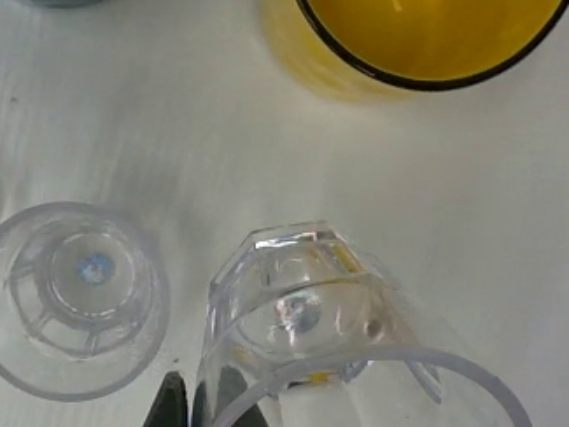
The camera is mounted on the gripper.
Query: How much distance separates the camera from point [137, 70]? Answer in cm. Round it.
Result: 27 centimetres
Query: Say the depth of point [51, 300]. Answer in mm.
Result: 274 millimetres
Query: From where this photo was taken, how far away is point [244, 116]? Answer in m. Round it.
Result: 0.28 metres
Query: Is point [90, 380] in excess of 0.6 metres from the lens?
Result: no
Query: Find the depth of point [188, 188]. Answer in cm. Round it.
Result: 28 centimetres
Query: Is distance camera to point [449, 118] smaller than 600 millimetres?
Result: yes
